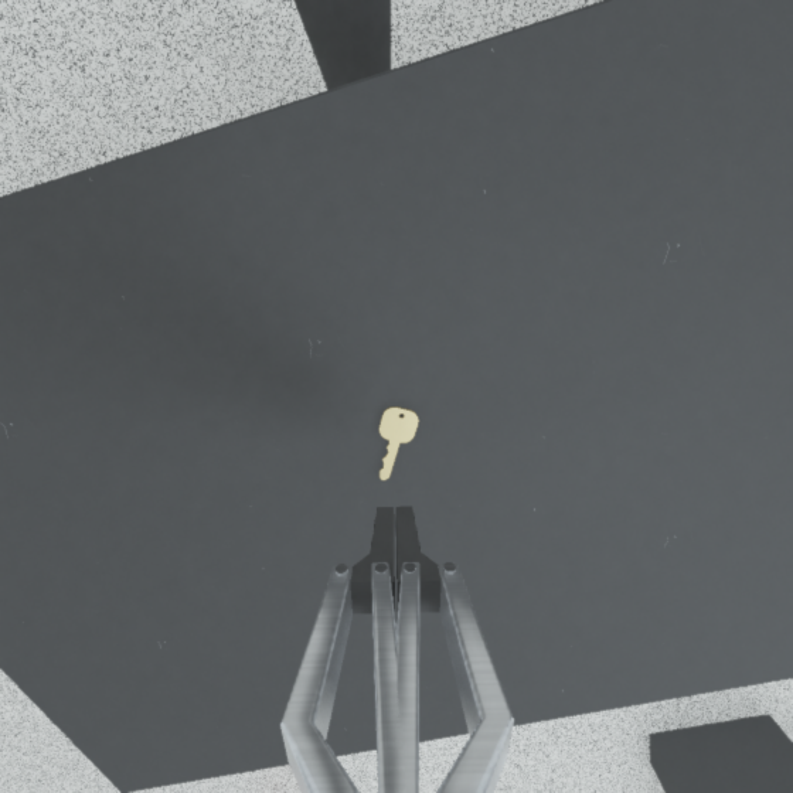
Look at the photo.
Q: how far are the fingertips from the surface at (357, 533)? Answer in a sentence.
Right now, the surface at (357, 533) is 0.115 meters from the gripper tips.
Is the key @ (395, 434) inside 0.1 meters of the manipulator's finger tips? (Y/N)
Y
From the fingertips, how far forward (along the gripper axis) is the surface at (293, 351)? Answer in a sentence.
In the gripper's forward direction, the gap from the tips to the surface at (293, 351) measures 0.082 meters.
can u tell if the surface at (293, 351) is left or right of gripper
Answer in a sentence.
Aligning the TCP with the surface at (293, 351) requires a shift to the left.
